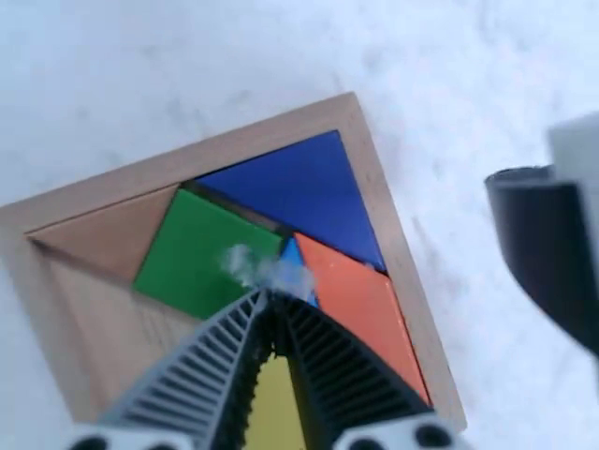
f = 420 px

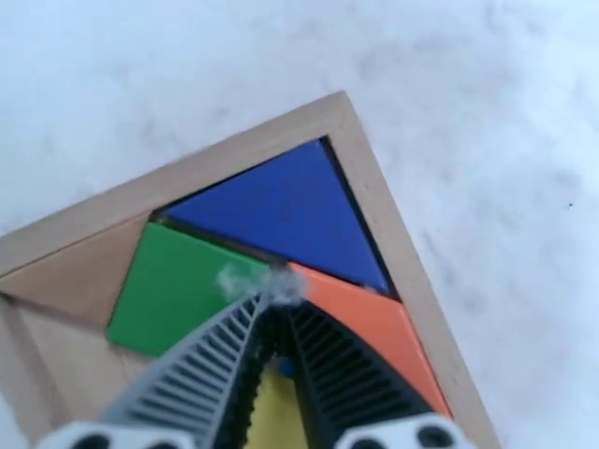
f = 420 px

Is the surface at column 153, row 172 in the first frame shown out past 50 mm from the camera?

yes

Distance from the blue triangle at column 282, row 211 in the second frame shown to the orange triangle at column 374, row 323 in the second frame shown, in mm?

38

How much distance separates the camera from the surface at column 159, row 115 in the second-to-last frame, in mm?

124

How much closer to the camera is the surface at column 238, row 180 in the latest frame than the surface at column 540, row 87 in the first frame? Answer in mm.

20

